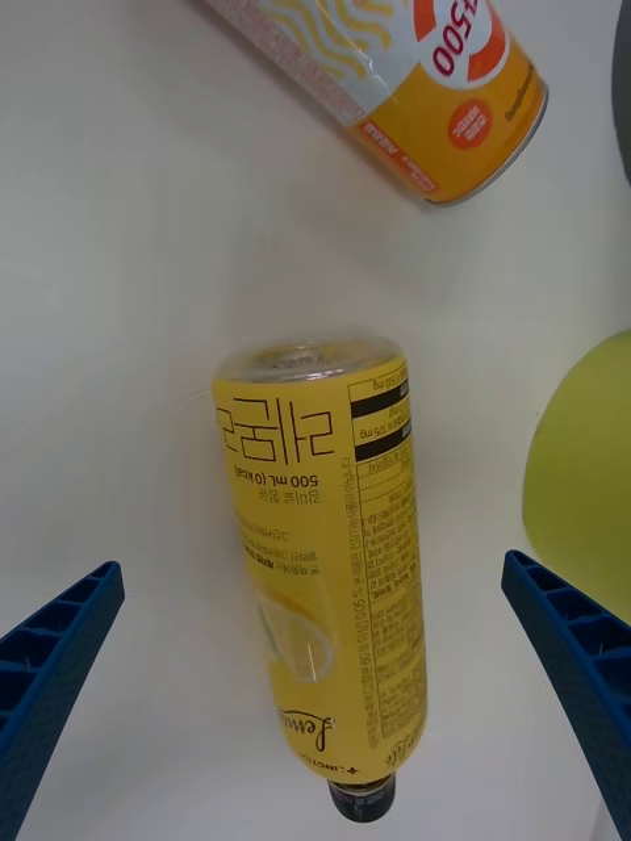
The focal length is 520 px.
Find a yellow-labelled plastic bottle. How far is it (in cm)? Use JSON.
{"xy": [324, 552], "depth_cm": 15.6}
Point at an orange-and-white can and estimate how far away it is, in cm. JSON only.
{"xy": [408, 79], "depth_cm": 14.6}
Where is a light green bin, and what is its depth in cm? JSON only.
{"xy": [586, 460], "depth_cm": 24.3}
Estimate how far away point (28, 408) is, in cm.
16.6
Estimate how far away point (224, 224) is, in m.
0.18
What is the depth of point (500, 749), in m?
0.33
